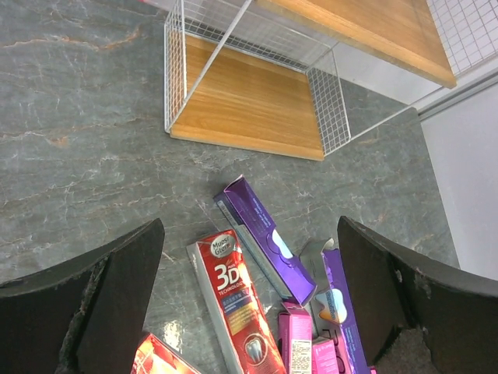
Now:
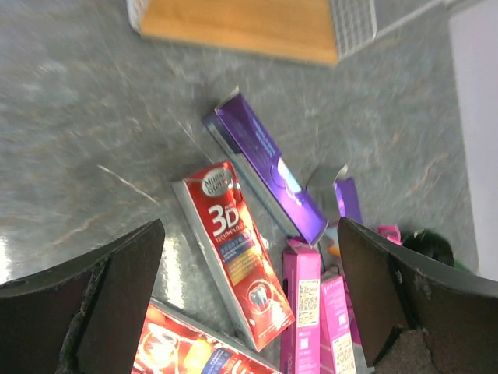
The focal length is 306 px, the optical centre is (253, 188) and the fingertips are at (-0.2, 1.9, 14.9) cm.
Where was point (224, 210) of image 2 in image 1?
[227, 269]
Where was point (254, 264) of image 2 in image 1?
[250, 318]
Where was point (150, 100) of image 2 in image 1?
[175, 182]
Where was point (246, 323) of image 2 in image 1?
[242, 373]
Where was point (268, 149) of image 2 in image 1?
[264, 221]
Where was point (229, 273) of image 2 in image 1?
[228, 324]
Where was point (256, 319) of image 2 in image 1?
[251, 370]
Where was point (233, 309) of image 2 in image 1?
[231, 360]
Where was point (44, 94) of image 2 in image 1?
[102, 176]
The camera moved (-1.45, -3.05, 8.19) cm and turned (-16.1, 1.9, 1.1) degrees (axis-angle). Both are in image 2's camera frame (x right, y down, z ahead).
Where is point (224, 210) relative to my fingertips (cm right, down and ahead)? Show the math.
In image 1: (227, 269)
Lens distortion: small
Corrected for the turn = (227, 269) rotated by (16.1, -1.9, -1.1) degrees = (218, 182)
Shift in y = 182 - 210 = -28 px
Pixels from centre = 182 - 188 = -6 px
Depth = (focal length · move down - pixels from centre · move ahead) / shift = (306 · (-3.05) - (-6) · 8.19) / (-28) = (-933.3 - (-49.14)) / (-28) = -884.16 / (-28) = 31.6 cm
Right of the camera = (x - centre x) · depth / focal length = (224 - 253) · 31.6 / 306 = -3.0 cm
Down from the camera = (y - centre y) · depth / focal length = (210 - 188) · 31.6 / 306 = 2.3 cm
From the fingertips = (right, down, depth) - fingertips = (-3.0, 2.3, 31.6) - (-0.2, 1.9, 14.9) = (-2.8, 0.4, 16.7) cm
If I closed now, would that point be between the fingertips? no
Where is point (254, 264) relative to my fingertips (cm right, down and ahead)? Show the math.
In image 1: (250, 318)
Lens distortion: small
Corrected for the turn = (250, 318) rotated by (16.1, -1.9, -1.1) degrees = (242, 225)
Shift in y = 225 - 264 = -39 px
Pixels from centre = 225 - 188 = 37 px
Depth = (focal length · move down - pixels from centre · move ahead) / shift = (306 · (-3.05) - 37 · 8.19) / (-39) = (-933.3 - 303.03) / (-39) = -1236.33 / (-39) = 31.7 cm
Right of the camera = (x - centre x) · depth / focal length = (254 - 253) · 31.7 / 306 = 0.1 cm
Down from the camera = (y - centre y) · depth / focal length = (264 - 188) · 31.7 / 306 = 7.9 cm
From the fingertips = (right, down, depth) - fingertips = (0.1, 7.9, 31.7) - (-0.2, 1.9, 14.9) = (0.3, 6.0, 16.8) cm
If I closed now, would that point be between the fingertips? no
